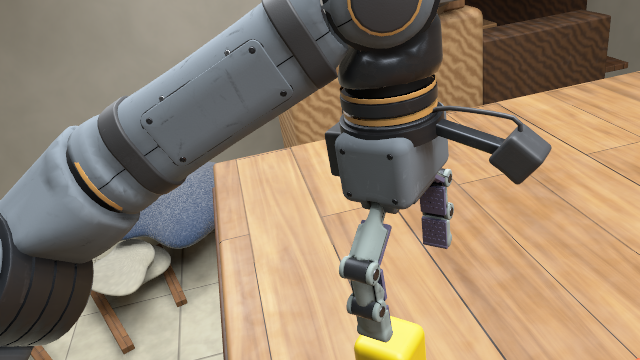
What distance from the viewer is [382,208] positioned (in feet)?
1.15

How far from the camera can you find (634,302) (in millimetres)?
648

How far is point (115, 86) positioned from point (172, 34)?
0.40m

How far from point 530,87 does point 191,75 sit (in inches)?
90.35

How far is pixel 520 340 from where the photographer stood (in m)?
0.62

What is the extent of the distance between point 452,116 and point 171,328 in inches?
53.87

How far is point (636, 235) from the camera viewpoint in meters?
0.76

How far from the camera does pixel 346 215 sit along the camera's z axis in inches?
36.47

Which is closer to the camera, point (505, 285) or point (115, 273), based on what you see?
point (505, 285)

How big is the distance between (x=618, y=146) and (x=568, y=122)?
14.6 centimetres

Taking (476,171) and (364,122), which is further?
(476,171)

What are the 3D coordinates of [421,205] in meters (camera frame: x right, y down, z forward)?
(0.086, 0.022, 0.445)

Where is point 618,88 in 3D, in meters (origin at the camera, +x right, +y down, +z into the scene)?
(0.719, -0.220, 1.266)

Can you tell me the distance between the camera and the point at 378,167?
0.33 m

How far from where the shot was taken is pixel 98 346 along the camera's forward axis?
198.1 cm

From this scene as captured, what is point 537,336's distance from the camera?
0.62 metres

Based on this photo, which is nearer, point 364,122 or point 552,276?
point 364,122

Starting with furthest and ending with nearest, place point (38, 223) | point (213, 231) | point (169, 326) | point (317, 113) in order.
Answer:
point (213, 231) > point (169, 326) > point (317, 113) > point (38, 223)

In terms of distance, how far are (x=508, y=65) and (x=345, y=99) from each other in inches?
84.46

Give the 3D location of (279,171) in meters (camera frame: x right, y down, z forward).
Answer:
(-0.087, -0.018, 1.125)

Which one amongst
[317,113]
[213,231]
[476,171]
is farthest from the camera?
[213,231]

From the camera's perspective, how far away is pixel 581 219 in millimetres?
816

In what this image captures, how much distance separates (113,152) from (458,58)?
173.1 centimetres
